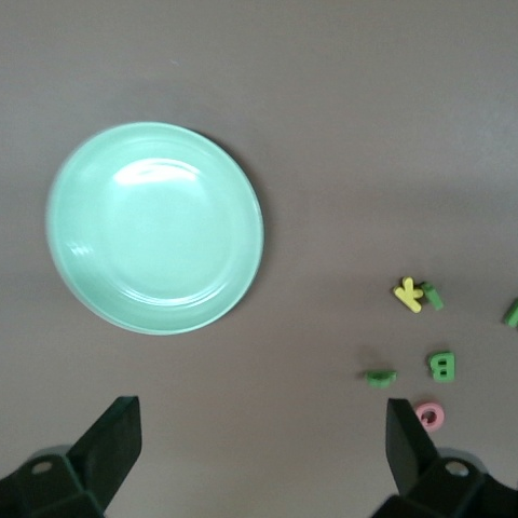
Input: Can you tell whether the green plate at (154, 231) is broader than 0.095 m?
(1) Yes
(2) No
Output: (1)
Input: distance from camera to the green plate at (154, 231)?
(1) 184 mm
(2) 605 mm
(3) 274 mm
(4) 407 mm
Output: (4)
